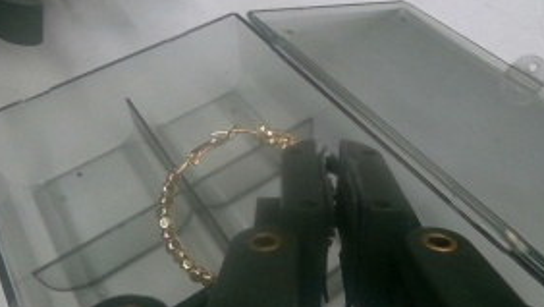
Question: Tell me if the point at (317,76) is beyond 42cm from the camera. Answer in JSON.
Answer: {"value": false}

Question: Tell me if the point at (296,103) is beyond 10cm from the camera. Answer in JSON.
Answer: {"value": true}

Question: Tell me if the point at (452,153) is beyond 10cm from the camera. Answer in JSON.
Answer: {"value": true}

Question: Tell me if the point at (182,136) is beyond 11cm from the camera. Answer in JSON.
Answer: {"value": true}

